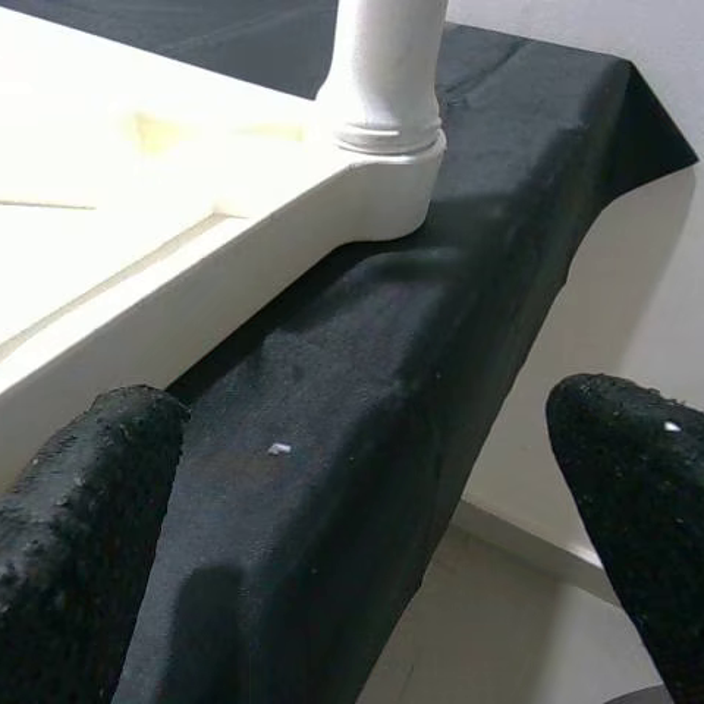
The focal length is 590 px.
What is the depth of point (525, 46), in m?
0.461
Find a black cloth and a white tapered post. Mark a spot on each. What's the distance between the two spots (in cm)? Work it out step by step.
Black cloth: pixel (682, 512), depth ≈ 6.8 cm
White tapered post: pixel (376, 101), depth ≈ 18.9 cm
Offset in the image plane ≈ 10.3 cm
Depth offset = 18.9 - 6.8 = 12.1 cm
Distance = sqrt(offset in the image plane^2 + depth offset^2) = sqrt(10.3^2 + 12.1^2) = 15.9 cm
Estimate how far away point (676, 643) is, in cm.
7.1
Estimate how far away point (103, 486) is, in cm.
6.8
